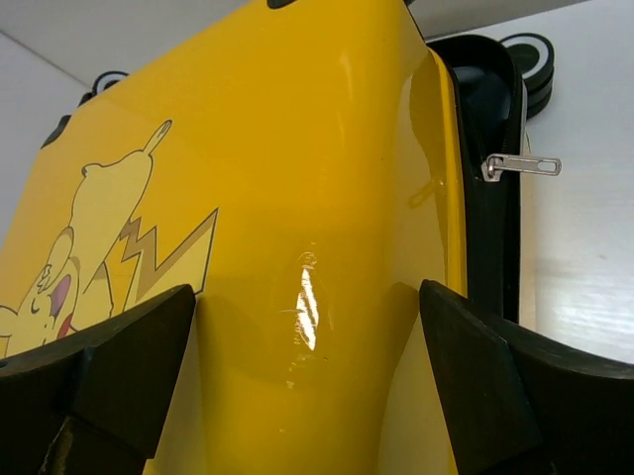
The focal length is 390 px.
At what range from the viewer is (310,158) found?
14.5cm

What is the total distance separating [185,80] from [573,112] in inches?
11.89

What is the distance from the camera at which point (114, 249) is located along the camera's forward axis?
0.21 metres

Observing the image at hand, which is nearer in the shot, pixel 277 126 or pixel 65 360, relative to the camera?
pixel 65 360

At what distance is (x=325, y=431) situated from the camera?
0.11 m

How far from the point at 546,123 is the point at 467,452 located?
12.37 inches

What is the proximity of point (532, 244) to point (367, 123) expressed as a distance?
0.729ft

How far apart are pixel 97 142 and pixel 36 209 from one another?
8.7 centimetres

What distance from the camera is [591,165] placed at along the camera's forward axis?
29.8 cm

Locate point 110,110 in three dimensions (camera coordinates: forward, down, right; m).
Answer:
(0.274, -0.092, -0.147)

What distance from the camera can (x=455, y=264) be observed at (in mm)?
166

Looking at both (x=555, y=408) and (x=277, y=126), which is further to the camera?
(x=277, y=126)

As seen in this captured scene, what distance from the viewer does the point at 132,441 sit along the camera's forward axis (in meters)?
0.10

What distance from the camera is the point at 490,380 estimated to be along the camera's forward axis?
88mm

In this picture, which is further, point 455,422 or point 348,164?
point 348,164

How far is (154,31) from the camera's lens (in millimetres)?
585

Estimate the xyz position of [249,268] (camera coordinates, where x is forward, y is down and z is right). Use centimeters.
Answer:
(14.2, 1.0, -2.5)

